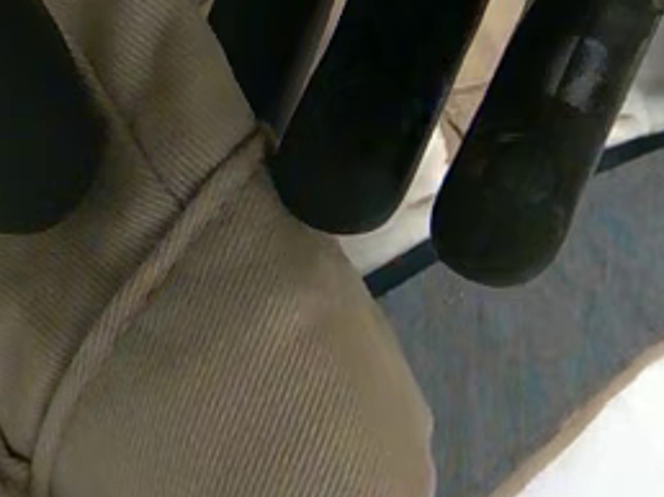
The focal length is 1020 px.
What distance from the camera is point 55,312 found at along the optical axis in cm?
11.5

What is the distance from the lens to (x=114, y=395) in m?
0.117

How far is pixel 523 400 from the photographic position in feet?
0.671

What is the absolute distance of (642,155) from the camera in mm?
264

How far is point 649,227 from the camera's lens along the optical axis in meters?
0.252

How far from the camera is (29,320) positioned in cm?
11.6

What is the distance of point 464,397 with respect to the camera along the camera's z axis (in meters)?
0.197

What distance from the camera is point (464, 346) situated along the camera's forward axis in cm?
20.2

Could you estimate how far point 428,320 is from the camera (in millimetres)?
200
